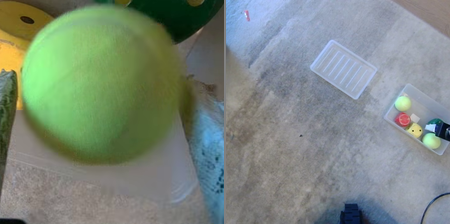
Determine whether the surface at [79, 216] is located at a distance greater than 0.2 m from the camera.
Yes
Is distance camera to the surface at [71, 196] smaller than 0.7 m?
Yes
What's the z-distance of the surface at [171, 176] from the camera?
About 0.280 m
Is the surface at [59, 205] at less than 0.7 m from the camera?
Yes
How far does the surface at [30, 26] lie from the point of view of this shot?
About 0.155 m
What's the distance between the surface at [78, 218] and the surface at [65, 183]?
About 0.062 m
